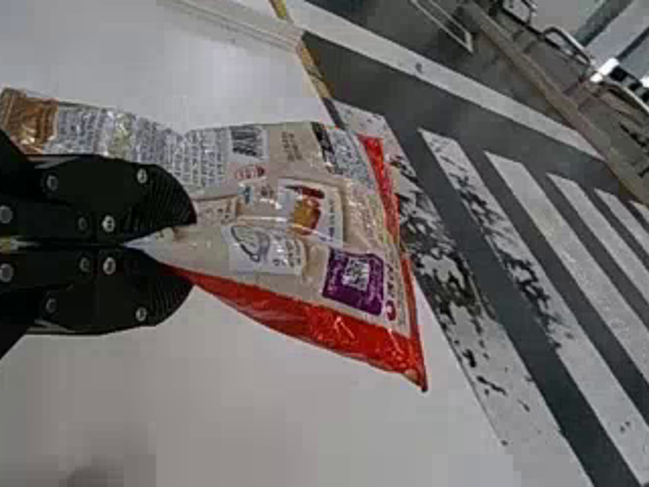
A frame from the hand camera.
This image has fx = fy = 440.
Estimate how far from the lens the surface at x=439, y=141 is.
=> 3.04 m
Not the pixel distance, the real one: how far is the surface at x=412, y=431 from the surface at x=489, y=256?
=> 2.11 m
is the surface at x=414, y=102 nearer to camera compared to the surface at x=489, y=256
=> No
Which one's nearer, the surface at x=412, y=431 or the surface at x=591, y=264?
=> The surface at x=412, y=431
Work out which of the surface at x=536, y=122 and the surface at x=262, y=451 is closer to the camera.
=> The surface at x=262, y=451
